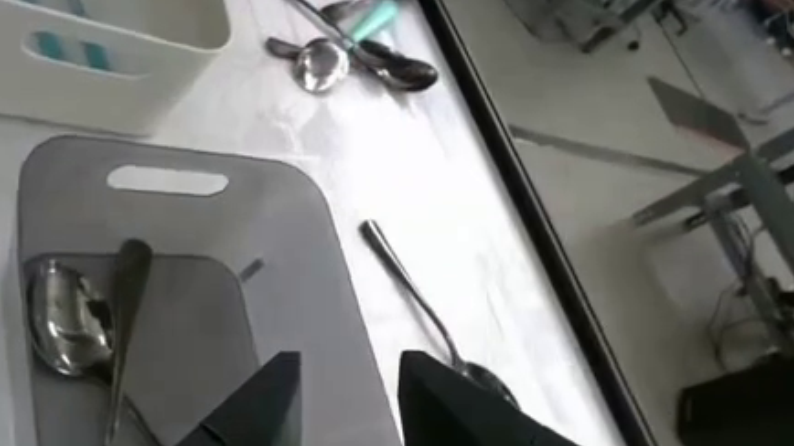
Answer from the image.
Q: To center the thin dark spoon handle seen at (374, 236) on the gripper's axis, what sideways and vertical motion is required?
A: 3.4 cm right / 6.2 cm down.
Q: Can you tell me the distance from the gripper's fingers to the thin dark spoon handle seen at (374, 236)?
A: 32.1 cm.
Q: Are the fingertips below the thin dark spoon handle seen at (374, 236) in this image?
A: Yes.
